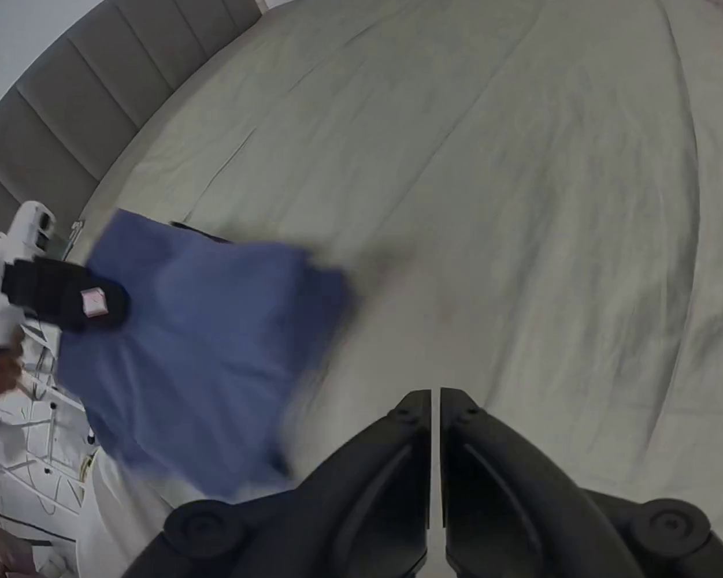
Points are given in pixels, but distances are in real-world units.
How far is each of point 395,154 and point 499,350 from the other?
0.627 ft

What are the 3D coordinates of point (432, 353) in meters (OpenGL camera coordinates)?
(0.042, -0.039, -0.192)

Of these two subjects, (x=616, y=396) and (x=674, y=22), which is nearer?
(x=616, y=396)

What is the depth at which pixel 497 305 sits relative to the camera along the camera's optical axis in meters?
0.188

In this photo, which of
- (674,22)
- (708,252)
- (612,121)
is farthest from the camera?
(674,22)

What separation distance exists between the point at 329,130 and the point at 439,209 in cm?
17.1

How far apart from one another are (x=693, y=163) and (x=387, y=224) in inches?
10.87

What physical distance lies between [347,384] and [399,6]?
2.135 ft

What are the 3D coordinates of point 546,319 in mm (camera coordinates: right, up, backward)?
(108, -20, -173)

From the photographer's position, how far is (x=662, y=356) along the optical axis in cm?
13.4

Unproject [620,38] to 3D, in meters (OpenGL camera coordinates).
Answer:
(0.333, 0.341, -0.253)

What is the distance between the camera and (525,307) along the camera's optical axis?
18.1 centimetres

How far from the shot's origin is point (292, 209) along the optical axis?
0.288 metres

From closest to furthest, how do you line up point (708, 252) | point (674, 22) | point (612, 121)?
point (708, 252)
point (612, 121)
point (674, 22)

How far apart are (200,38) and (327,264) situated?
3.138ft

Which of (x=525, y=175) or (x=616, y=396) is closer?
(x=616, y=396)

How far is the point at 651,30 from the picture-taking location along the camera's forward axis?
245mm

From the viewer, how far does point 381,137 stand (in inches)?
11.45

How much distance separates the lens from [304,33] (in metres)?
0.535

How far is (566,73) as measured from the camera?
253 mm

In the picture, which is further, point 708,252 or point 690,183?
point 690,183

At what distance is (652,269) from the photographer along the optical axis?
0.507 feet

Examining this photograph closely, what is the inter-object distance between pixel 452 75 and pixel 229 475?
0.424m
